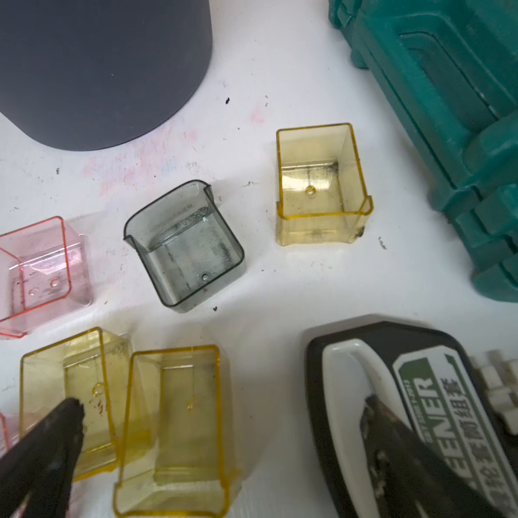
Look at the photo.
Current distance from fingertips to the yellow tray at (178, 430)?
about 7.2 cm
